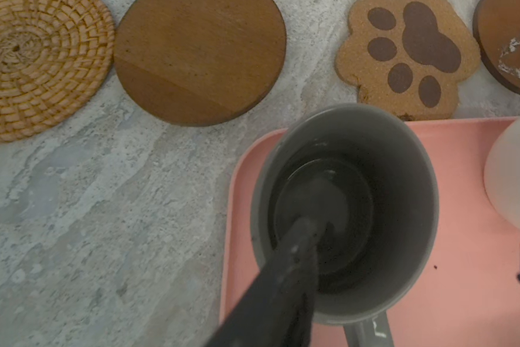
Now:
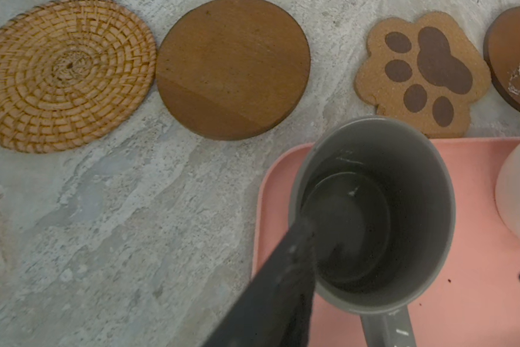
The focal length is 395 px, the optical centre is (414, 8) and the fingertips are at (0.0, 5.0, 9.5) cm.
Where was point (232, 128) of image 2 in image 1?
[200, 114]
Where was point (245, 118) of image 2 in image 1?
[215, 103]
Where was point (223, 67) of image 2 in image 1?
[189, 48]
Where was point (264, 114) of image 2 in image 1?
[235, 98]
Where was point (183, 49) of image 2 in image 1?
[144, 28]
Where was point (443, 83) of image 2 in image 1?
[430, 62]
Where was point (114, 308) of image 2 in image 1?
[72, 309]
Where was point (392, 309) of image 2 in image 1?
[375, 313]
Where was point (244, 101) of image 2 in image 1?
[213, 85]
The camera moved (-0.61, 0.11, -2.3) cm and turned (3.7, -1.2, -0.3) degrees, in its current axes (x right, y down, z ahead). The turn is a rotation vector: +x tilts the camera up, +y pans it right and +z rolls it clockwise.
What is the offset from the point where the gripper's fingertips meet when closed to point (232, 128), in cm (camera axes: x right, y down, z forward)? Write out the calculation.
Match in image 1: (200, 114)
Lens distortion: small
Without the rotation = (200, 114) rotated by (-3.7, 1.2, 0.3) degrees = (206, 139)
Shift in x = 206 - 232 = -26 px
Pixels from centre = 206 - 414 = -208 px
Depth = (focal length * move right - pixels from centre * move ahead) / shift = (395 * (-0.61) - (-208) * (-2.3)) / (-26) = (-240.95 - 478.4) / (-26) = -719.35 / (-26) = 27.7 cm
Right of the camera: about -12.8 cm
Down from the camera: about 7.9 cm
From the fingertips = (right, down, depth) - fingertips = (-12.8, 7.9, 27.7) - (0.0, 5.0, 9.5) = (-12.8, 2.9, 18.2) cm
If I closed now, would that point be between the fingertips? no
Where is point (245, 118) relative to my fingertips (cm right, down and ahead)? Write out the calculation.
Match in image 1: (215, 103)
Lens distortion: small
Without the rotation = (215, 103) rotated by (-3.7, 1.2, 0.3) degrees = (221, 128)
Shift in x = 221 - 245 = -24 px
Pixels from centre = 221 - 414 = -193 px
Depth = (focal length * move right - pixels from centre * move ahead) / shift = (395 * (-0.61) - (-193) * (-2.3)) / (-24) = (-240.95 - 443.9) / (-24) = -684.85 / (-24) = 28.5 cm
Right of the camera: about -12.2 cm
Down from the camera: about 7.5 cm
From the fingertips = (right, down, depth) - fingertips = (-12.2, 7.5, 28.5) - (0.0, 5.0, 9.5) = (-12.2, 2.5, 19.0) cm
If I closed now, would that point be between the fingertips? no
